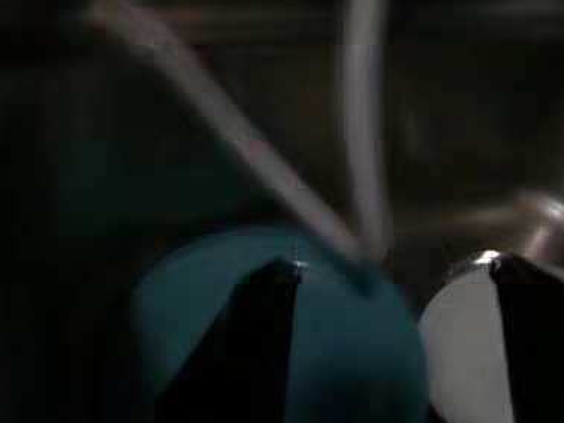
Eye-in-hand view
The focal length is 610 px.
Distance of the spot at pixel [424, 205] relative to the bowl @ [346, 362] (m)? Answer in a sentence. In the real scene, the bowl @ [346, 362] and the spot at pixel [424, 205] are separated by 0.174 meters, point to point.
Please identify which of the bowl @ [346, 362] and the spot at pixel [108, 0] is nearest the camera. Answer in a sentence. The bowl @ [346, 362] and the spot at pixel [108, 0] differ in depth, and the closer of them is the spot at pixel [108, 0].
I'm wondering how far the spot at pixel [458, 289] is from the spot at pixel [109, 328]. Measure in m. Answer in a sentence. The distance separating the spot at pixel [109, 328] and the spot at pixel [458, 289] is roughly 0.253 meters.
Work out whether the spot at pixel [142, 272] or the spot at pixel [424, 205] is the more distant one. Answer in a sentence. Of the pair the spot at pixel [142, 272] and the spot at pixel [424, 205], the one farther out is the spot at pixel [424, 205].
